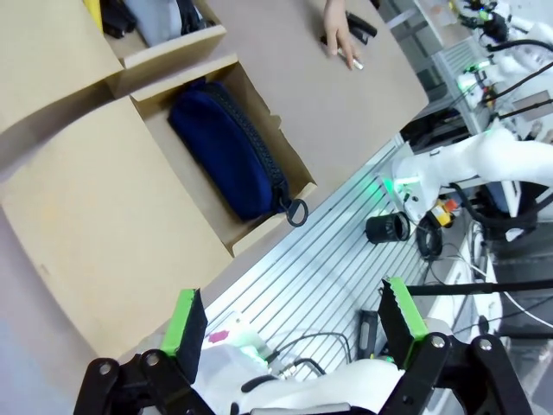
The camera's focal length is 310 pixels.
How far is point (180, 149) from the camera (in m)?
0.455
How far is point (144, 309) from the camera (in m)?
0.315
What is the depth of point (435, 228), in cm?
104.3
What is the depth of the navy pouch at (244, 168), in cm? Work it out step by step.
True size ≈ 21.9 cm
Edges: (186, 90), (276, 212)
Size in the image = √((276 − 186)² + (212 − 90)²) = 152 px
Depth = focal length × true size ÷ size in the image = 310 × 21.9 ÷ 152 = 44.7 cm
